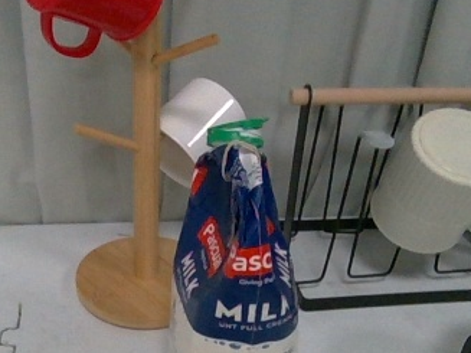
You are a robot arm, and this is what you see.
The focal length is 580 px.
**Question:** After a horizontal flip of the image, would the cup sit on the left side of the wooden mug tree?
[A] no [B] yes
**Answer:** [B]

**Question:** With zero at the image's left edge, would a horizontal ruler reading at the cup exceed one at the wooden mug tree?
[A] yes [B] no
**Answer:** [A]

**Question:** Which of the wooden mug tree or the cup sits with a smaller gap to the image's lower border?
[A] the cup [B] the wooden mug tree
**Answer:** [B]

